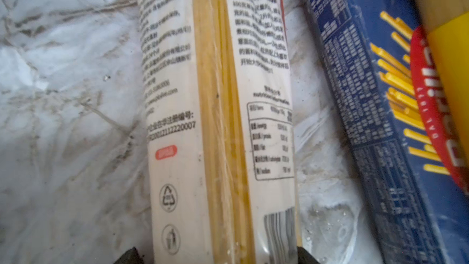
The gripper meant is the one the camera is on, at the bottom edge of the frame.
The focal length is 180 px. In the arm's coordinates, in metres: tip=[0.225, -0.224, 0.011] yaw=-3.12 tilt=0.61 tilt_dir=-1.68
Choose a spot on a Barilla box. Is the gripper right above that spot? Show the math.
Barilla box: pixel (385, 84)
Where the gripper would land: (213, 257)
Offset right in the picture ≈ 0.082 m
Offset up in the picture ≈ 0.081 m
Picture right, in the arm's axes = (cos(yaw), sin(yaw)) = (cos(-3.12), sin(-3.12)) = (-1.000, -0.022)
Picture up, in the arm's axes = (-sin(yaw), cos(yaw)) = (0.022, -1.000)
Move = offset right × picture right + offset up × picture up = 0.082 × (-1.000, -0.022) + 0.081 × (0.022, -1.000) = (-0.080, -0.083) m
Goal = tip + move = (0.225, -0.224) + (-0.080, -0.083) = (0.145, -0.307) m
Distance to move = √((-0.080)² + (-0.083)²) = 0.115 m
Lined up (within 0.02 m)? 0.115 ≥ 0.02, so no
